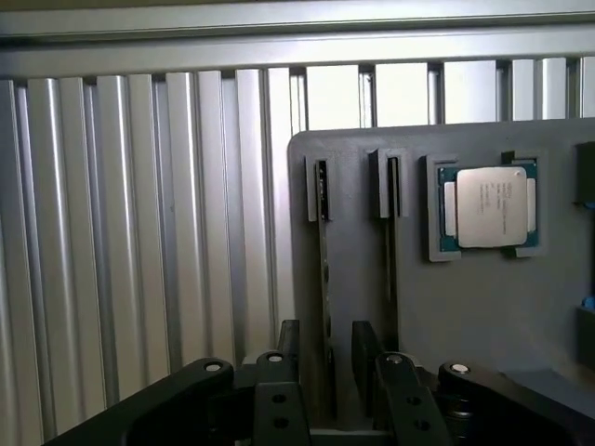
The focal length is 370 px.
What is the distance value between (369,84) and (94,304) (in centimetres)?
20.9

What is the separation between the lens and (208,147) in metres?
0.214

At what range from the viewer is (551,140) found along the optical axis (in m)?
0.204

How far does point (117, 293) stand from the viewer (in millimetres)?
218

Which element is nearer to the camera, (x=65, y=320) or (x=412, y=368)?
(x=412, y=368)

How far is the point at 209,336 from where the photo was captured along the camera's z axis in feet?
0.718

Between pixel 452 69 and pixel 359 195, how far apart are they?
0.301 feet

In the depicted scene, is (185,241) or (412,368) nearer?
(412,368)

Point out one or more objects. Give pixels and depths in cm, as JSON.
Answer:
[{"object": "thin edge-on ram stick", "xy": [325, 278], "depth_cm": 20.2}, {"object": "grey holder tray", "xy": [482, 316], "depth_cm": 21.0}]

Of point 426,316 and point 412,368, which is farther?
point 426,316

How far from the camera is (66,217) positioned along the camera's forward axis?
0.710 ft

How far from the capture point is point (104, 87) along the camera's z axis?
0.694 feet

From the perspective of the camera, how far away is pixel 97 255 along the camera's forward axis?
8.57 inches

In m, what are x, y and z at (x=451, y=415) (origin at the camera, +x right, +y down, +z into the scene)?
(0.041, 0.050, 0.095)

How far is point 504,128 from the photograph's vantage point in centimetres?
20.4

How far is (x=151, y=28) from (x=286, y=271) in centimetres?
16.0

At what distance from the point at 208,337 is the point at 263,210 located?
8.3 centimetres

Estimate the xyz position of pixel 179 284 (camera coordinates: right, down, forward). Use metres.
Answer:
(-0.070, 0.034, 0.218)
